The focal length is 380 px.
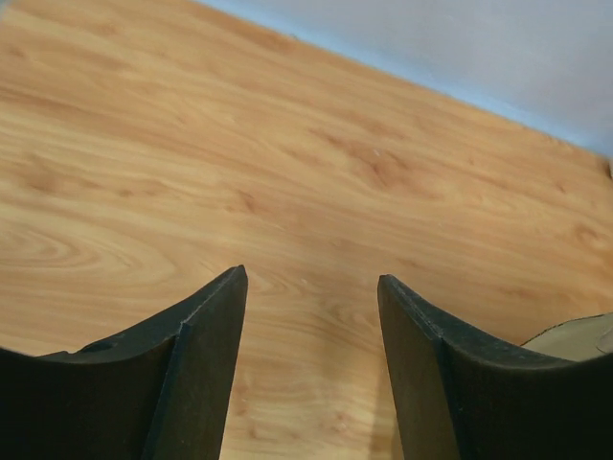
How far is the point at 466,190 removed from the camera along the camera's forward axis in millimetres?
469

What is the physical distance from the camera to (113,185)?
345 millimetres

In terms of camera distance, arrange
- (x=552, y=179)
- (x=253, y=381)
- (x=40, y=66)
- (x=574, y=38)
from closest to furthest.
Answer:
(x=253, y=381) → (x=40, y=66) → (x=574, y=38) → (x=552, y=179)

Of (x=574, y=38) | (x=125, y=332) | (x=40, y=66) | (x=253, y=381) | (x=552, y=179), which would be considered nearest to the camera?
(x=125, y=332)

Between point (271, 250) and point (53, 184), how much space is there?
204 millimetres

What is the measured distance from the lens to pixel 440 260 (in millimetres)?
421

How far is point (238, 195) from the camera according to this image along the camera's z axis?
0.378 meters

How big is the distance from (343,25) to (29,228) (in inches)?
16.17

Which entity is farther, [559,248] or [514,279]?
[559,248]

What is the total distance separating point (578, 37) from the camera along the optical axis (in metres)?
0.437

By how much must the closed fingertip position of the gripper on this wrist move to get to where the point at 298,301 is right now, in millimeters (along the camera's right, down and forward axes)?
(-13, 46, 208)

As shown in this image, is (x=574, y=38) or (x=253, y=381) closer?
(x=253, y=381)

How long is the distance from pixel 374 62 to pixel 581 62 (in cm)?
25.9

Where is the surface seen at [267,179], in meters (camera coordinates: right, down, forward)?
(-0.047, -0.056, 0.393)

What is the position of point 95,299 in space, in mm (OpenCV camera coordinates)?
(-180, 55, 308)

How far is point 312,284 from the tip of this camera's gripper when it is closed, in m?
0.221

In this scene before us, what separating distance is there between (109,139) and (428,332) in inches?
14.57

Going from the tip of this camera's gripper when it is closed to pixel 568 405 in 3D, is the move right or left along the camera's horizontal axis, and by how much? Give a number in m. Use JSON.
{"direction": "right", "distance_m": 0.030}

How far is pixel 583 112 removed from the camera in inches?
20.87

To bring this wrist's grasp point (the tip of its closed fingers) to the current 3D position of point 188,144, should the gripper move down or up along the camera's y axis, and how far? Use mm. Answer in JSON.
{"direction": "up", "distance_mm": 110}

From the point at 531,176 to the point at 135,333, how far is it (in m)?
0.558

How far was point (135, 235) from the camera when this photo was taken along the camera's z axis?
1.100 feet

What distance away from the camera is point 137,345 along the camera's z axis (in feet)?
0.247

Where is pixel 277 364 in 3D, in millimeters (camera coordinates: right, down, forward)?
(-31, 116, 332)

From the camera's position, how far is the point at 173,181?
14.29 inches

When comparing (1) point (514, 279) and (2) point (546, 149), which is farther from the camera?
(2) point (546, 149)

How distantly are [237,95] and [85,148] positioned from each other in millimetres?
165
